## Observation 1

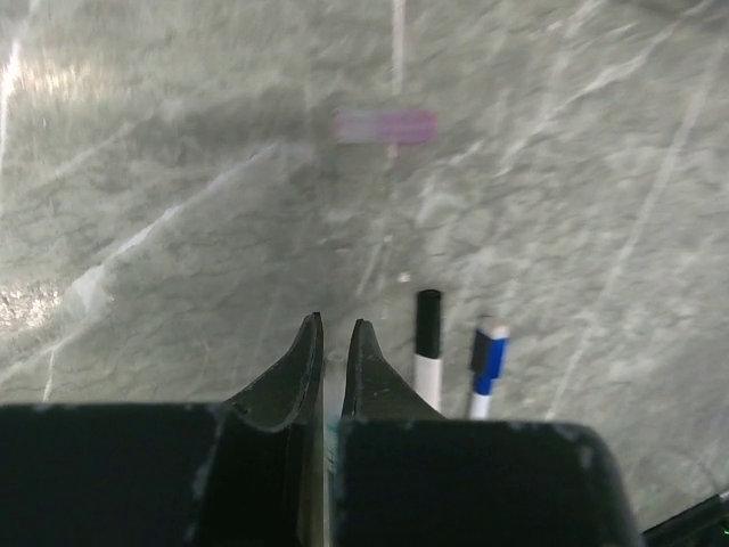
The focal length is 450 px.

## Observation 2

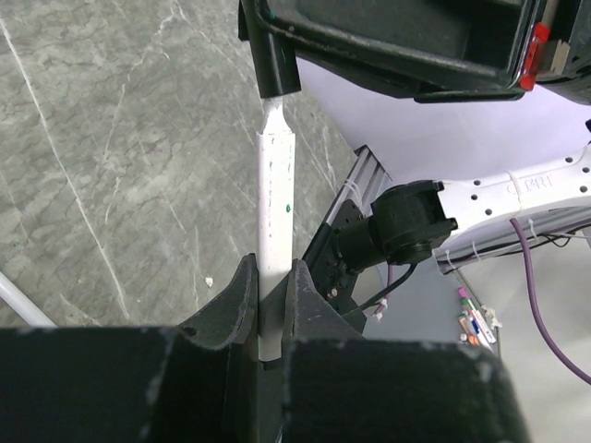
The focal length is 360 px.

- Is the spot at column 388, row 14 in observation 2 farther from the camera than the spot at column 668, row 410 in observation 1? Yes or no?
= no
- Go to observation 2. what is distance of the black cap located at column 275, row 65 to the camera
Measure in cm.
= 9.9
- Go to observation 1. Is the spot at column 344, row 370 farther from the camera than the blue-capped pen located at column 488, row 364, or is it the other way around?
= blue-capped pen located at column 488, row 364
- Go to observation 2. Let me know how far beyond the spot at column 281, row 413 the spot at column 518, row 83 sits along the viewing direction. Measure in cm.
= 8.2
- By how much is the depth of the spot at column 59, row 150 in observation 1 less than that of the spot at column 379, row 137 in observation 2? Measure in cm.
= 56.6
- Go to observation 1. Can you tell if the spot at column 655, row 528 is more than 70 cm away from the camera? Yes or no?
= no
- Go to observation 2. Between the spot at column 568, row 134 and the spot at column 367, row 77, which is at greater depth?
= spot at column 568, row 134
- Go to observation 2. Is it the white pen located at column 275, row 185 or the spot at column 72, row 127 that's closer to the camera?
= white pen located at column 275, row 185
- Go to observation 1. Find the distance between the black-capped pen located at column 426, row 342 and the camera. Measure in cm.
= 20.6
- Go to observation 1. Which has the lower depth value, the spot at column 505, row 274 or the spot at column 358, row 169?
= spot at column 358, row 169
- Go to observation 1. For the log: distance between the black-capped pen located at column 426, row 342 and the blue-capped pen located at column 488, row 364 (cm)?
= 3.8
